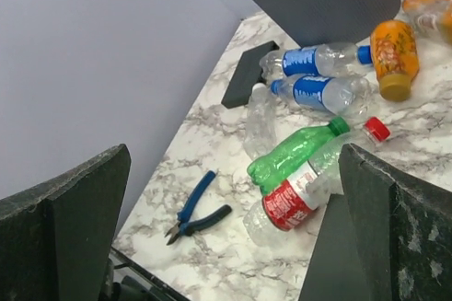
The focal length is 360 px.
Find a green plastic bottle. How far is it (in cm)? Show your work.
Position in the image: (269, 168)
Edges: (253, 183), (338, 117)
Apparent size = √((338 - 253)² + (183 - 117)²) = 108 px
Actual size ≈ 15.7 cm
Distance from the camera = focal length · actual size / apparent size = 360 · 15.7 / 108 = 52.3 cm
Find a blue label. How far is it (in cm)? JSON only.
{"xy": [300, 60], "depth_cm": 64.2}
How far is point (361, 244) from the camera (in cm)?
12.2
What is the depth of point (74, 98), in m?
0.819
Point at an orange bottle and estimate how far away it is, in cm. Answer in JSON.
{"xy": [394, 53], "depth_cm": 49.2}
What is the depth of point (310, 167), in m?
0.454
